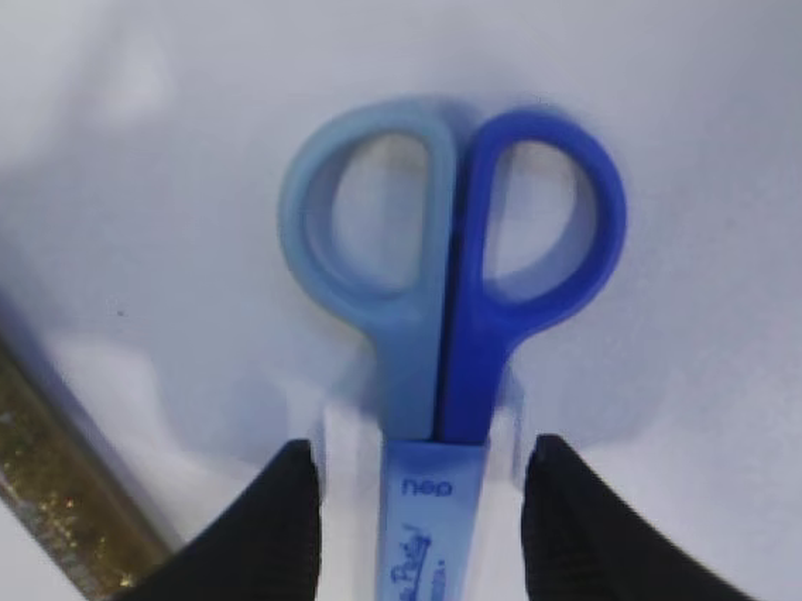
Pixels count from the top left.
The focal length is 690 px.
Find the distance between the scissors and the camera. In metres, please. -> about 0.110 meters
Find the depth of the gold glitter glue pen. In metres, please. -> about 0.111 meters
For the gold glitter glue pen, what's the left/right correction for the gripper? In metres, please. -> left by 0.062 meters
What left/right and up/down correction puts the scissors dead ahead of the jaws? In metres, please. -> right by 0.004 meters; up by 0.024 meters
Homework: in the wrist camera image, how far above or below the gripper axis is the gold glitter glue pen? In metres, please. -> up by 0.007 meters
